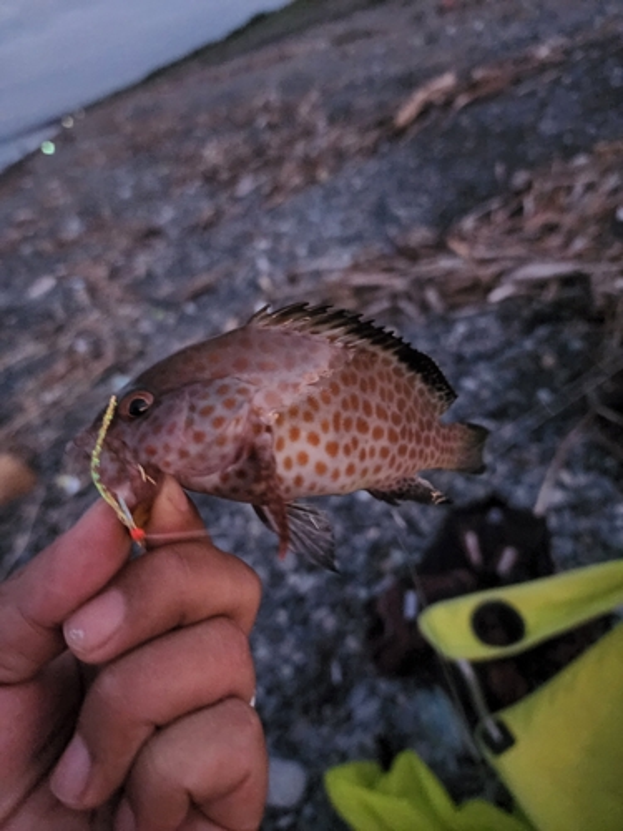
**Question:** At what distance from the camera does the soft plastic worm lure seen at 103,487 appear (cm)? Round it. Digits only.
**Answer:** 23

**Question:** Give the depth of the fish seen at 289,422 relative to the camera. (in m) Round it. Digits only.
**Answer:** 0.24

